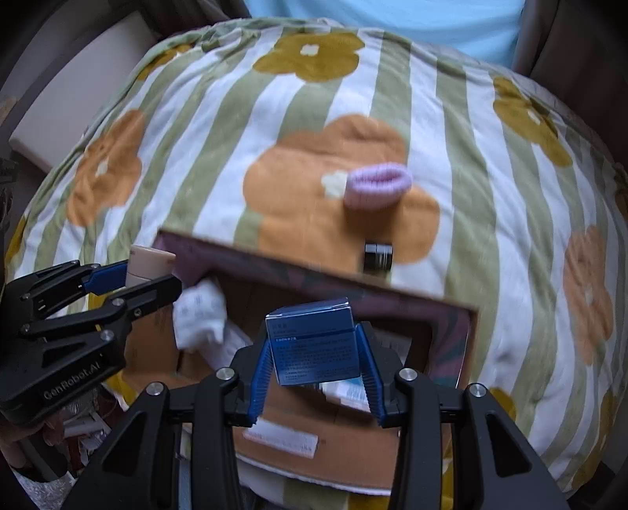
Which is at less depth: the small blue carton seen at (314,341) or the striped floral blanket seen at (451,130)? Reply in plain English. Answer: Of the small blue carton seen at (314,341) and the striped floral blanket seen at (451,130), nearest the camera position is the small blue carton.
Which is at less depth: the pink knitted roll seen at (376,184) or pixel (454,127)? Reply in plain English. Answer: Of the pink knitted roll seen at (376,184) and pixel (454,127), nearest the camera position is the pink knitted roll seen at (376,184).
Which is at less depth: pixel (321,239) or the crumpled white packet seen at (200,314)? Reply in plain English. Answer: Of pixel (321,239) and the crumpled white packet seen at (200,314), nearest the camera position is the crumpled white packet seen at (200,314).
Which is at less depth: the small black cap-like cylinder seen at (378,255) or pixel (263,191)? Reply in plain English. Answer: Of the small black cap-like cylinder seen at (378,255) and pixel (263,191), nearest the camera position is the small black cap-like cylinder seen at (378,255).
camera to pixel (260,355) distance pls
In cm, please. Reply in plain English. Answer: Pixel (260,355) appears at a camera distance of 9.4 centimeters.
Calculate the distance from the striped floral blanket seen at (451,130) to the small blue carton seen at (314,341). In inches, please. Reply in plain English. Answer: The striped floral blanket seen at (451,130) and the small blue carton seen at (314,341) sit about 15.2 inches from each other.
